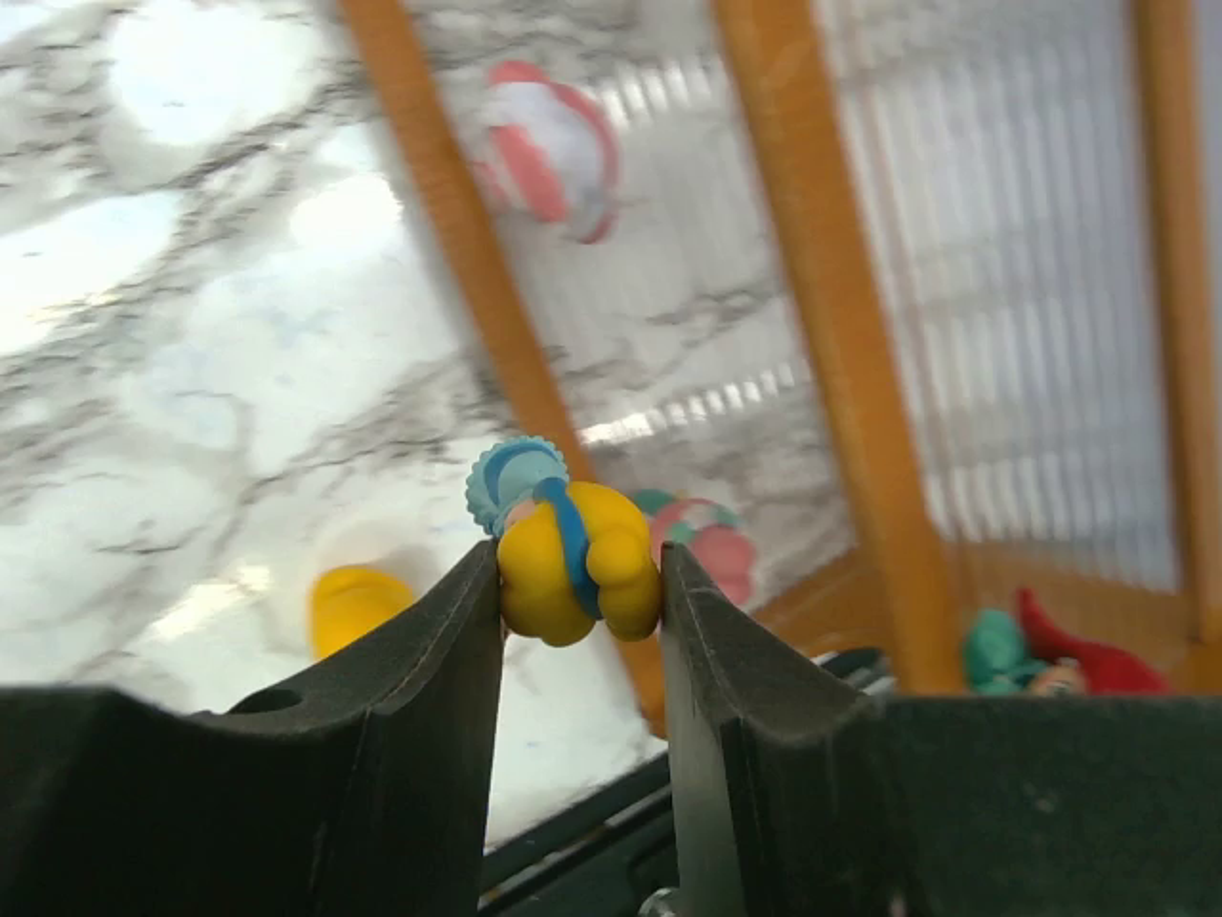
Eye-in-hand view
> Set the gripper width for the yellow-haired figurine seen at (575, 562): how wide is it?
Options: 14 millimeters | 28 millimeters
28 millimeters
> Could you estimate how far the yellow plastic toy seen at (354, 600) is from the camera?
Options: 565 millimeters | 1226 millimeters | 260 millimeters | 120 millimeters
260 millimeters
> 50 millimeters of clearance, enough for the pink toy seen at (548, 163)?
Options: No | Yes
Yes
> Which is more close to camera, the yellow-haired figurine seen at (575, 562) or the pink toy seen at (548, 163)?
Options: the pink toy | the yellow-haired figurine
the yellow-haired figurine
